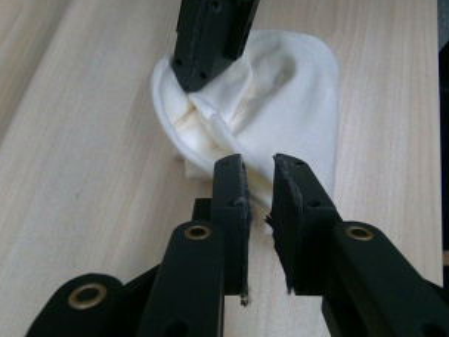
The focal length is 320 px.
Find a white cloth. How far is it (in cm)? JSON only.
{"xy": [262, 113], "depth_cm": 11.5}
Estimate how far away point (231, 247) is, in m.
0.071
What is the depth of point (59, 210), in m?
0.135
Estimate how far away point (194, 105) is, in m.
0.116
